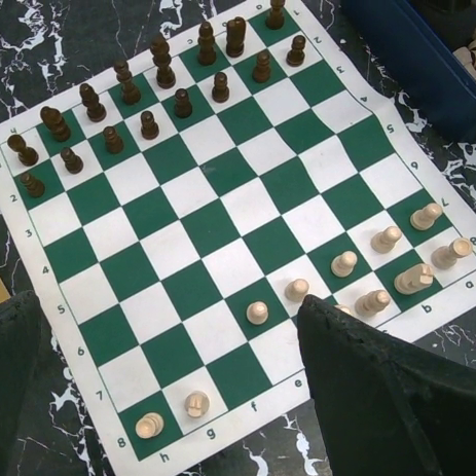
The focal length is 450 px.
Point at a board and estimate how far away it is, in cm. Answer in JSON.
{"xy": [166, 236], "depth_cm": 36.3}
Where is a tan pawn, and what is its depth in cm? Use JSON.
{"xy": [456, 251], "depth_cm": 30.8}
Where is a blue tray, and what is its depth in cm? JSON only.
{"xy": [393, 21], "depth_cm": 35.7}
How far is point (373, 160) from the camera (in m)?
0.364
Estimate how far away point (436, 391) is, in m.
0.072
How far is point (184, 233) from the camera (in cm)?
36.3
